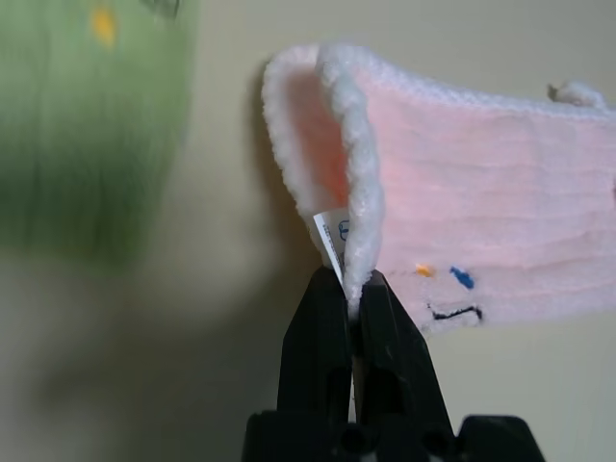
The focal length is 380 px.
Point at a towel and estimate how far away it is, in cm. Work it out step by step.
Position in the image: (475, 192)
Edge pixels: (439, 83), (439, 330)
Size in pixels = 330 - 83 = 247 px
Actual size: about 10.2 cm
Distance from the camera = focal length * actual size / size in pixels = 380 * 10.2 / 247 = 15.7 cm
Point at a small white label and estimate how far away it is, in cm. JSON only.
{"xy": [332, 223], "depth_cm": 11.3}
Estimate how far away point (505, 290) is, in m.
0.154
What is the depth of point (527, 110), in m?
0.180
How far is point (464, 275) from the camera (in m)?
0.150
